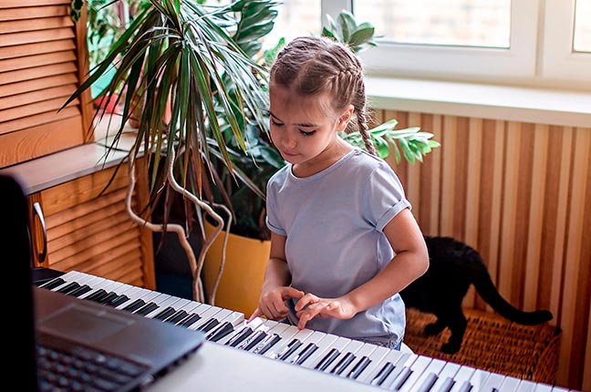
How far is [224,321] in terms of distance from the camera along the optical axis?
130cm

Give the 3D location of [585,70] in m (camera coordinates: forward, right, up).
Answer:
(2.30, 0.83, 0.36)

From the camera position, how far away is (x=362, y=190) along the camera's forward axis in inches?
61.2

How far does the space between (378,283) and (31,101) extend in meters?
1.12

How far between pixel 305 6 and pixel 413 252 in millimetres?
1520

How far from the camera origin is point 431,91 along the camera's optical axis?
241cm

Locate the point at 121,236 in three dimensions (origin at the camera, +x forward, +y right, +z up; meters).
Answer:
(2.34, -0.50, -0.12)

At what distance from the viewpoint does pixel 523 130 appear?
2.21 meters

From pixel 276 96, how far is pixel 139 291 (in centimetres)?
44

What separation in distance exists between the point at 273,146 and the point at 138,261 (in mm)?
541

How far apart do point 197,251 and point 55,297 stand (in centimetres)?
172

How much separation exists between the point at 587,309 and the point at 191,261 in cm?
110

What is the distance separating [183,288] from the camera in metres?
2.75

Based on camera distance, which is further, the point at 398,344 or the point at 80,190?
the point at 80,190

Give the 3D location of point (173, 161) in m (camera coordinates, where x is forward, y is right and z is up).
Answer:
(2.04, -0.31, 0.09)

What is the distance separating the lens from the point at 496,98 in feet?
7.48

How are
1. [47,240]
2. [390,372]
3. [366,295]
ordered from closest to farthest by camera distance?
[390,372] → [366,295] → [47,240]

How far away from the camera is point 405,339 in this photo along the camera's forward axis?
2.26m

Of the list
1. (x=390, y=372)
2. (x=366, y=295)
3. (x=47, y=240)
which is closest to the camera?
(x=390, y=372)

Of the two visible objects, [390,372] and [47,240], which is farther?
[47,240]

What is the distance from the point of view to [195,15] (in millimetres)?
2006

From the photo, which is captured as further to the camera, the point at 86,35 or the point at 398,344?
the point at 86,35

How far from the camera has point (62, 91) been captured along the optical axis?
2.19 metres
